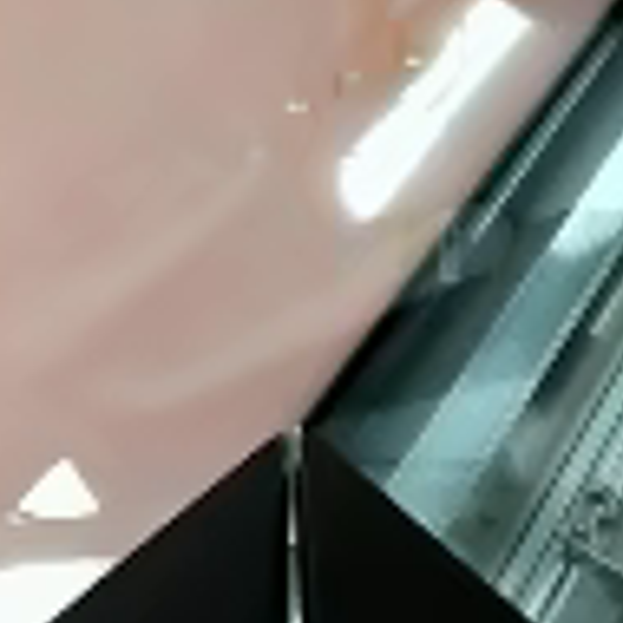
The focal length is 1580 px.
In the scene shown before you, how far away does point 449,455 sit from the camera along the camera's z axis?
59.6 centimetres

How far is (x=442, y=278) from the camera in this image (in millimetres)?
612

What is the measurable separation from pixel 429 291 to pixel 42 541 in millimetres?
217

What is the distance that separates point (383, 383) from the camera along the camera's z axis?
22.99 inches

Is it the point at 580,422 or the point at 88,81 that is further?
the point at 580,422

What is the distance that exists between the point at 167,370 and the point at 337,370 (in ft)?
0.320

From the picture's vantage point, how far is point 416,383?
23.32 inches

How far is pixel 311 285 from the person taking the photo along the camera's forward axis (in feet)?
1.757

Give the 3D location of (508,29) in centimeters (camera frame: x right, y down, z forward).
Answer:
(7.8, -11.2, 62.2)

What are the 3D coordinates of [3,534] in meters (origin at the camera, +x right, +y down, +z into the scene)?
(-0.083, 0.060, 0.427)

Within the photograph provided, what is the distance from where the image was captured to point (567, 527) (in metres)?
0.651

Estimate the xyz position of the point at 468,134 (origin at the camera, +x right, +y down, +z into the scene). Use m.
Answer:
(0.061, -0.069, 0.610)

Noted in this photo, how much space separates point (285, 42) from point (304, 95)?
0.84 inches

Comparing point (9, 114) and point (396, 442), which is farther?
point (396, 442)

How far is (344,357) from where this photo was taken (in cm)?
56.1

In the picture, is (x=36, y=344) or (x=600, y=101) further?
(x=600, y=101)

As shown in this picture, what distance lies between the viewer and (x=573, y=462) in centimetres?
67.5

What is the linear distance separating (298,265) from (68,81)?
0.130 meters

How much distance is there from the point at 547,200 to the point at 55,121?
29.1 cm

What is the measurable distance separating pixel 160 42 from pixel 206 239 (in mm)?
65

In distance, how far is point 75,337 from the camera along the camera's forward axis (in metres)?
0.439
